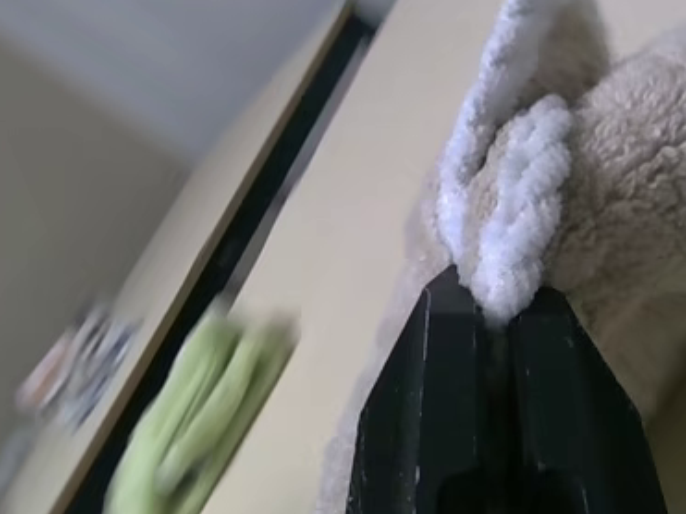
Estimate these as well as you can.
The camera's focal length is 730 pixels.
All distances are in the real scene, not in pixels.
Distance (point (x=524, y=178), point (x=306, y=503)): 0.310 meters
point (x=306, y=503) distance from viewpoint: 0.385 meters
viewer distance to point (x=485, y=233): 0.114 meters
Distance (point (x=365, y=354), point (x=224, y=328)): 0.156 meters
